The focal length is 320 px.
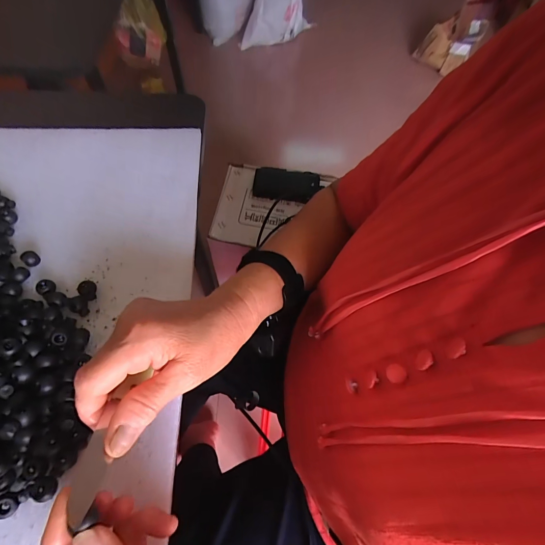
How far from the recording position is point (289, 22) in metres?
2.21

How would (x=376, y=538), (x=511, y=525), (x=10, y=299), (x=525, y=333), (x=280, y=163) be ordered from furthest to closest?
(x=280, y=163) → (x=10, y=299) → (x=376, y=538) → (x=525, y=333) → (x=511, y=525)

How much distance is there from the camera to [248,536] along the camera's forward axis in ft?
1.26

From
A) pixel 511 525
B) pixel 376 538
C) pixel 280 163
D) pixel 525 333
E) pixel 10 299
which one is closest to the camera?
pixel 511 525

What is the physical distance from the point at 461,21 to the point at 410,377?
259.8 cm

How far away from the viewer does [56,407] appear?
243mm

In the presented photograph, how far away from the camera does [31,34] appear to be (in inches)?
31.75

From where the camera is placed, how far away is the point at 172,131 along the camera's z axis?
41.4 cm

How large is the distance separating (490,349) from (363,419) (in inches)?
3.91

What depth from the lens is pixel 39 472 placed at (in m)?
0.23

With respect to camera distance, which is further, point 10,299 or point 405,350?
point 10,299

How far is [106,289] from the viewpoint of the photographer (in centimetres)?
31.3

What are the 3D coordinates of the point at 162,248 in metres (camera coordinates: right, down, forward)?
(-0.116, -0.025, 0.339)

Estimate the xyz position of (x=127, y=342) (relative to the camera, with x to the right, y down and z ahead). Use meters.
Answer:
(-0.092, 0.044, 0.204)

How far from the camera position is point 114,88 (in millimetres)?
1070

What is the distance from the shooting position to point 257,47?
1758 mm

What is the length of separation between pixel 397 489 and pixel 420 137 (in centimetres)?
23.8

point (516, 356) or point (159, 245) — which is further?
point (159, 245)

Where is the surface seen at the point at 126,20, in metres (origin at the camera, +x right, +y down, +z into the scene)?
(-0.430, -0.740, 0.947)

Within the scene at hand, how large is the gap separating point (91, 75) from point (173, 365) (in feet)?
3.78

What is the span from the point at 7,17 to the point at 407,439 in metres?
1.15

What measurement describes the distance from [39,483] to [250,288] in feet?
0.69

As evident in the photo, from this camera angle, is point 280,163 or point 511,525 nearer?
point 511,525
